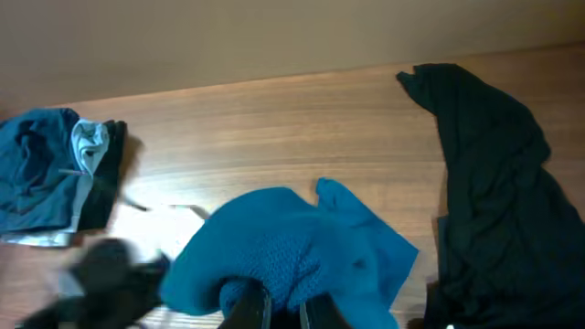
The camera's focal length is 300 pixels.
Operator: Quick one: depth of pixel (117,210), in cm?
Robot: 64.3 centimetres
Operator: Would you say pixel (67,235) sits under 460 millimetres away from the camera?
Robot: no
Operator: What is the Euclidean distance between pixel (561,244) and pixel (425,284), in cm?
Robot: 21.7 centimetres
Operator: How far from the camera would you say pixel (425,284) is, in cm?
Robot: 48.5 centimetres
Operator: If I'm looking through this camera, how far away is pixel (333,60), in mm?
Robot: 667 millimetres
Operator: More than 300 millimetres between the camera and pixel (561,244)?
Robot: yes
